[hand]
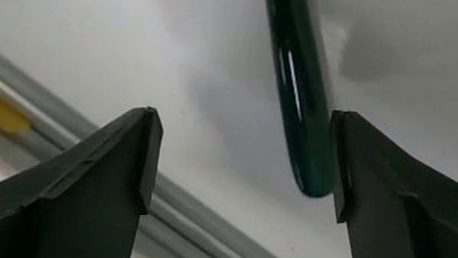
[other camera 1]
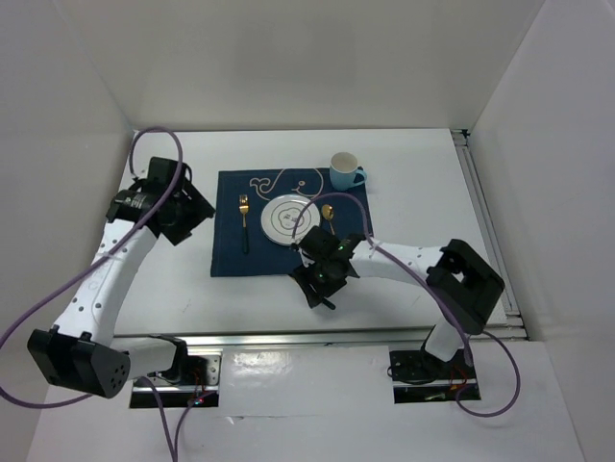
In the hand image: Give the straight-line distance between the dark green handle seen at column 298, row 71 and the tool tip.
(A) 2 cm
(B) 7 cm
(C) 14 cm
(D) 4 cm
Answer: A
